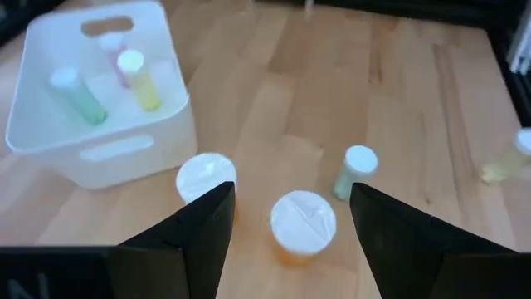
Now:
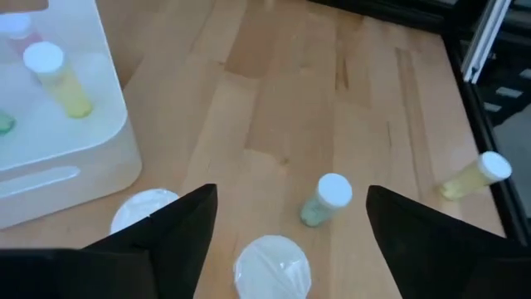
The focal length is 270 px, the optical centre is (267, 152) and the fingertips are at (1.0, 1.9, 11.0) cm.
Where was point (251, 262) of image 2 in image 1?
[285, 208]
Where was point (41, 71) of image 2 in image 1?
[128, 71]
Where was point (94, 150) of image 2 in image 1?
[163, 123]
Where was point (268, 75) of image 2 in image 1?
[306, 73]
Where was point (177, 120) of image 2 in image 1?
[226, 111]
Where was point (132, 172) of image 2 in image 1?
[190, 151]
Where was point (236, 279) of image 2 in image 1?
[272, 222]
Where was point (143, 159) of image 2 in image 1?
[198, 141]
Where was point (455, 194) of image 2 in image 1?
[495, 178]
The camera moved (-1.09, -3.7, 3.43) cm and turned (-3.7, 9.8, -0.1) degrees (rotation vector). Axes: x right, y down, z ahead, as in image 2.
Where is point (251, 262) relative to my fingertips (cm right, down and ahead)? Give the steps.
Match in image 1: (285, 208)
Lens distortion: small
Corrected for the turn = (285, 208) rotated by (3.7, -9.8, 0.1) degrees = (239, 190)
Disparity in y = 190 − 262 = -72 px
Pixels from centre = 190 − 152 = 38 px
Depth = (focal length × move down − pixels from centre × move ahead) / disparity = (270 × (-3.7) − 38 × 3.43) / (-72) = (-999 − 130.34) / (-72) = -1129.34 / (-72) = 15.7 cm
Right of the camera = (x − centre x) × depth / focal length = (251 − 267) × 15.7 / 270 = -0.9 cm
Down from the camera = (y − centre y) × depth / focal length = (262 − 152) × 15.7 / 270 = 6.4 cm
From the fingertips = (right, down, depth) − fingertips = (-0.9, 6.4, 15.7) − (1.0, 1.9, 11.0) = (-1.9, 4.5, 4.7) cm
Is that point where the fingertips would close? no
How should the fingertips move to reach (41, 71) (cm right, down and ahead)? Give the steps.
Match in image 1: (128, 71)
Lens distortion: small
Corrected for the turn = (128, 71) rotated by (3.7, -9.8, 0.1) degrees = (59, 41)
Disparity in y = 41 − 71 = -30 px
Pixels from centre = 41 − 152 = -111 px
Depth = (focal length × move down − pixels from centre × move ahead) / disparity = (270 × (-3.7) − (-111) × 3.43) / (-30) = (-999 − (-380.73)) / (-30) = -618.27 / (-30) = 20.6 cm
Right of the camera ≈ -17.6 cm
Down from the camera ≈ -6.3 cm
From the fingertips = (right, down, depth) − fingertips = (-17.6, -6.3, 20.6) − (1.0, 1.9, 11.0) = (-18.6, -8.2, 9.6) cm
Is that point where the fingertips would close? no
